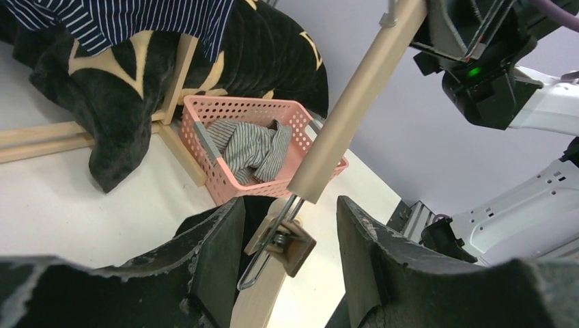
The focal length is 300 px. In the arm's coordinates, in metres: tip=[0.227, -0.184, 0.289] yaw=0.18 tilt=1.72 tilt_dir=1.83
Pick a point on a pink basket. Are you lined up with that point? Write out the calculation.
Pink basket: pixel (205, 147)
Spot straight below the gripper: below the picture
Gap right in the picture: about -0.041 m
Gap up in the picture: about 0.261 m
Picture right, in the arm's axes = (cos(yaw), sin(yaw)) = (cos(0.18), sin(0.18)) = (0.984, 0.179)
Picture up, in the arm's axes = (-sin(yaw), cos(yaw)) = (-0.179, 0.984)
Move = gap right * picture right + gap up * picture up = -0.041 * (0.984, 0.179) + 0.261 * (-0.179, 0.984) = (-0.087, 0.249) m
Goal = tip + move = (0.227, -0.184) + (-0.087, 0.249) = (0.140, 0.065) m
Length of the move = sqrt((-0.087)^2 + 0.249^2) = 0.264 m
Lined up (within 0.02 m)? 0.264 >= 0.02, so no
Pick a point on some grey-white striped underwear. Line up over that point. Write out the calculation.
Grey-white striped underwear: pixel (248, 147)
Spot straight below the gripper: below the picture
Gap right in the picture: about 0.034 m
Gap up in the picture: about 0.343 m
Picture right, in the arm's axes = (cos(yaw), sin(yaw)) = (cos(0.18), sin(0.18)) = (0.984, 0.179)
Picture up, in the arm's axes = (-sin(yaw), cos(yaw)) = (-0.179, 0.984)
Move = gap right * picture right + gap up * picture up = 0.034 * (0.984, 0.179) + 0.343 * (-0.179, 0.984) = (-0.028, 0.344) m
Goal = tip + move = (0.227, -0.184) + (-0.028, 0.344) = (0.199, 0.160) m
Length of the move = sqrt((-0.028)^2 + 0.344^2) = 0.345 m
Lined up before moving (within 0.02 m)? 0.345 >= 0.02, so no
